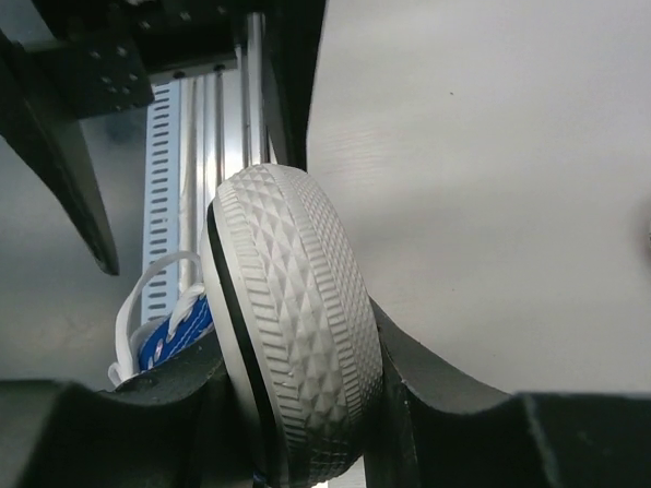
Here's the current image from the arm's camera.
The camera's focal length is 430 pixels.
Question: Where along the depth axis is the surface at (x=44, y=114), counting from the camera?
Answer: 15.0 cm

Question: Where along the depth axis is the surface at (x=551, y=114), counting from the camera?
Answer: 39.3 cm

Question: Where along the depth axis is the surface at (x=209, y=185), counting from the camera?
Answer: 43.2 cm

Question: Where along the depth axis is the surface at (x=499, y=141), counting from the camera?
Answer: 39.4 cm

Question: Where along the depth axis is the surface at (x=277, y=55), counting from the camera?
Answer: 16.1 cm

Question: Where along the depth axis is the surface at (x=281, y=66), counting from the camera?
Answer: 16.4 cm

